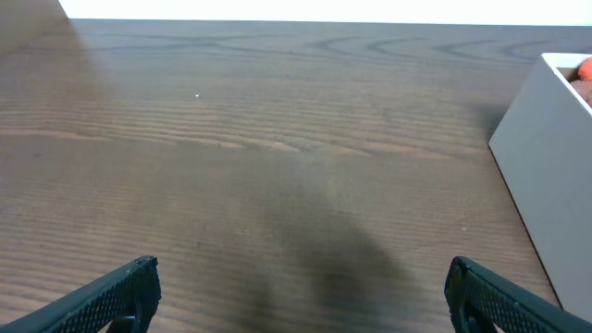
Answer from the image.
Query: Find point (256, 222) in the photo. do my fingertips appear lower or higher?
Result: Lower.
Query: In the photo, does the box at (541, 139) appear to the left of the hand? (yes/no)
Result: No.
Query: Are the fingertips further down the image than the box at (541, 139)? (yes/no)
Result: Yes.
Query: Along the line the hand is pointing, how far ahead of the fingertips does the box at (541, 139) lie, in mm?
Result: 149 mm.
